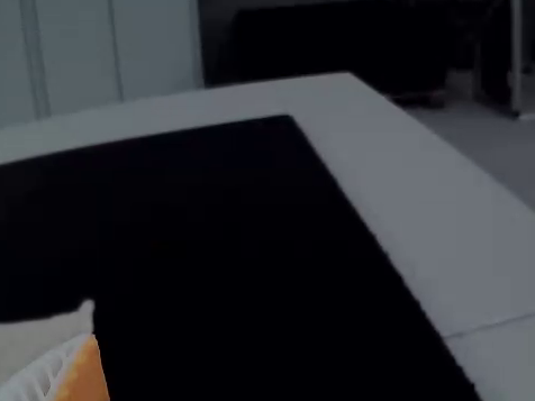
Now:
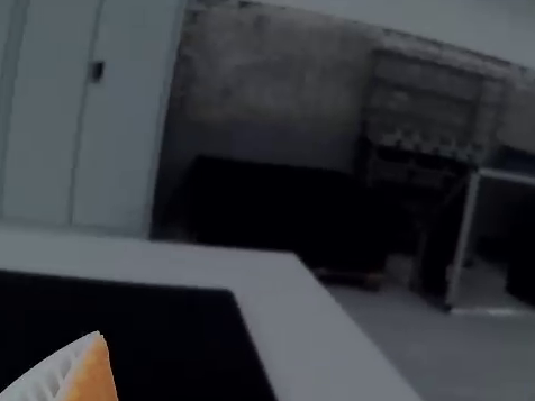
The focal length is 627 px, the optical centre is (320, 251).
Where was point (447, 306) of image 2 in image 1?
[515, 112]
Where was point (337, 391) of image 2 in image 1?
[415, 191]
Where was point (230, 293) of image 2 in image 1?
[291, 118]
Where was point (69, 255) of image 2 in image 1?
[117, 122]
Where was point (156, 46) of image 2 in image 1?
out of view
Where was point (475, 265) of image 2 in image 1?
[534, 71]
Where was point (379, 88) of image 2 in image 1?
out of view
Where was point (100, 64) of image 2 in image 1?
out of view
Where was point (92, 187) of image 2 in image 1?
[138, 64]
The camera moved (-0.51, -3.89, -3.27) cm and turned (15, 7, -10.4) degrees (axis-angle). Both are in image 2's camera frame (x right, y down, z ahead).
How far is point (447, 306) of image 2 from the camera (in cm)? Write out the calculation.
Same point in image 1: (515, 112)
Lens distortion: too large to triangulate
Depth ~ 355.3 cm
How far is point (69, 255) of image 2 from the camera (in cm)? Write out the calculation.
Same point in image 1: (117, 122)
Lens distortion: too large to triangulate
Depth ~ 97.8 cm
